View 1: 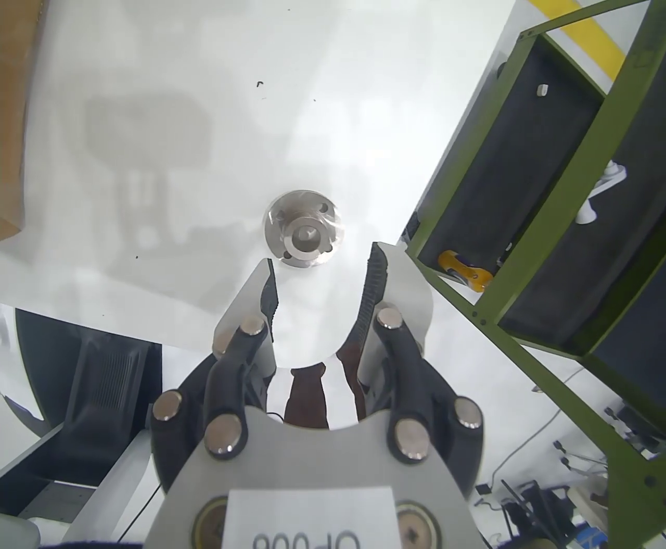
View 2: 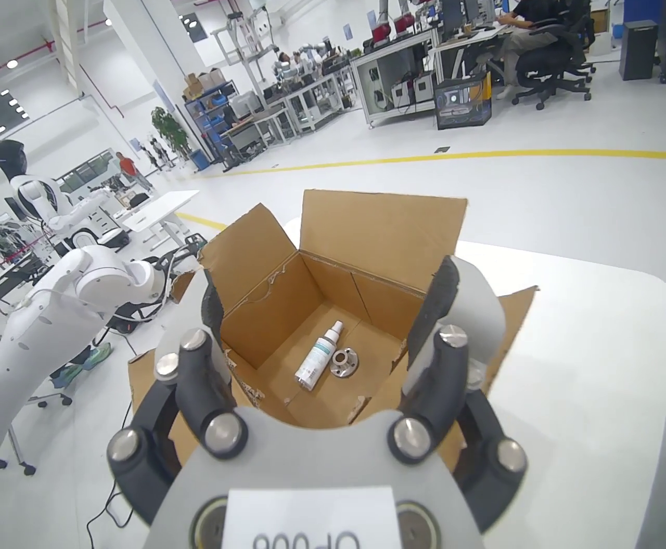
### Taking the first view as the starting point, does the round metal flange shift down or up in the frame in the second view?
down

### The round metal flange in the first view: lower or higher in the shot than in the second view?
higher

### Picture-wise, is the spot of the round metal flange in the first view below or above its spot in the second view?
above

